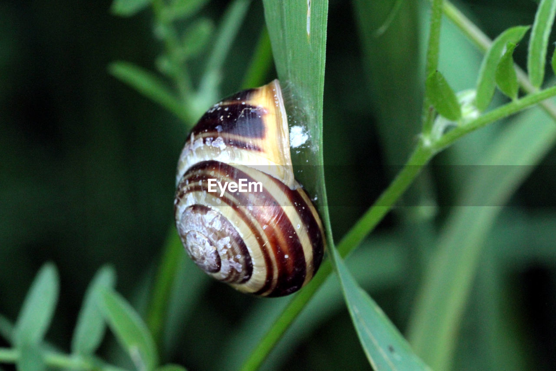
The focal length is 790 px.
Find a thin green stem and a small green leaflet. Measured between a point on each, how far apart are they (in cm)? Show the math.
Thin green stem: pixel (163, 285), depth ~ 10.2 cm
Small green leaflet: pixel (38, 307), depth ~ 9.3 cm
Difference in the image plane ~ 1.4 cm
Depth difference = 10.2 - 9.3 = 0.9 cm
Total distance = sqrt(difference in the image plane**2 + depth difference**2) = sqrt(1.4**2 + 0.9**2) = 1.7 cm
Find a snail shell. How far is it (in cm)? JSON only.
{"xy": [254, 216], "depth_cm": 7.2}
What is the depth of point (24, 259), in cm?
13.4
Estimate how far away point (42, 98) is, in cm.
13.9
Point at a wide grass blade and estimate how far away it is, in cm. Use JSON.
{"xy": [374, 326], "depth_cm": 7.0}
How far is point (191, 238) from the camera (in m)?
0.076
